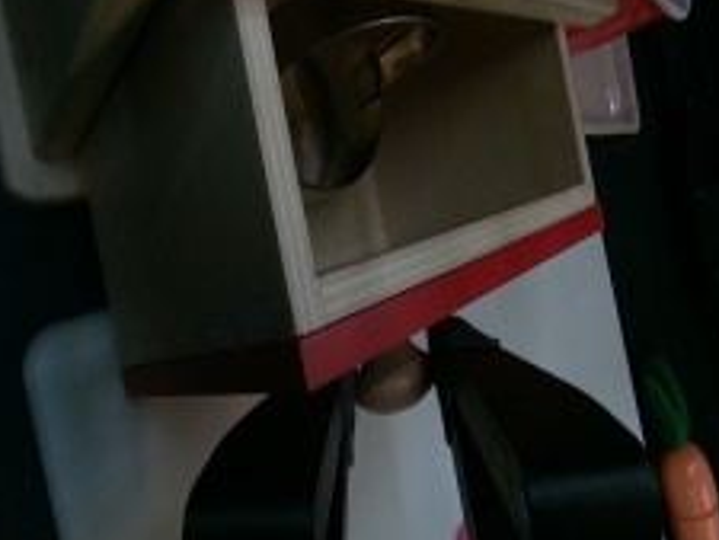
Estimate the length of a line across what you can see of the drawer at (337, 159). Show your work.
True span ~ 13.3 cm
Opposite edges: (93, 208), (576, 113)
Span in pixels = sqrt((576 - 93)**2 + (208 - 113)**2) = 492 px
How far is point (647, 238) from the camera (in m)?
0.395
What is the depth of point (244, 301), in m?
0.086
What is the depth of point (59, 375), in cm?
12.9
